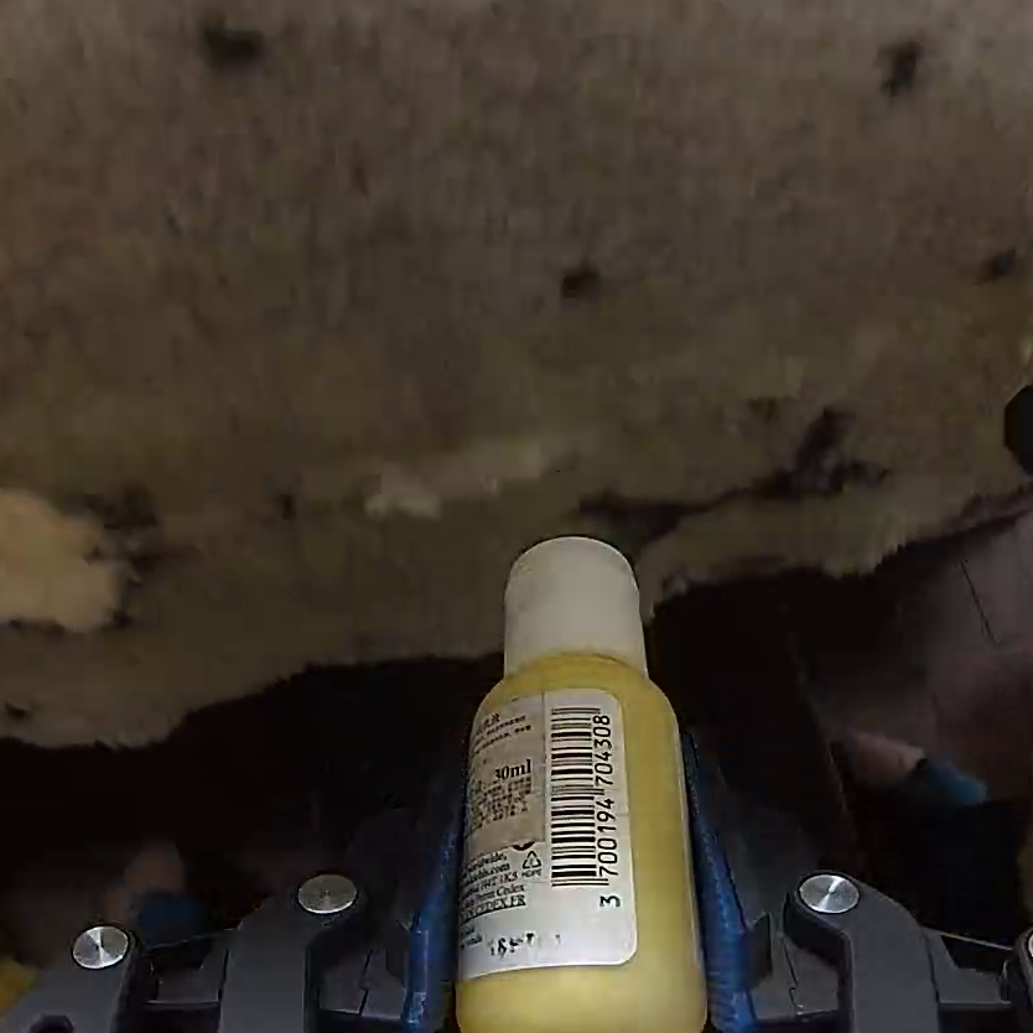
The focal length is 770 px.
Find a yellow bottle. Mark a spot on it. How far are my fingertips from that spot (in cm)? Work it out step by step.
Where the fingertips would meet: pixel (580, 757), depth ≈ 13.1 cm
Yellow bottle: pixel (576, 909), depth ≈ 7.8 cm
Forward = object depth - fingertip depth = 7.8 - 13.1 = -5.3 cm
Right of the fingertips ≈ 0.0 cm
Down from the fingertips ≈ 0.4 cm
Total distance = sqrt(forward^2 + right^2 + down^2) = sqrt((-5.3)^2 + 0.0^2 + 0.4^2) = 5.3 cm
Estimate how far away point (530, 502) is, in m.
0.162
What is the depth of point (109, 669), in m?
0.157
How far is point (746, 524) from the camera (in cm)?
21.0
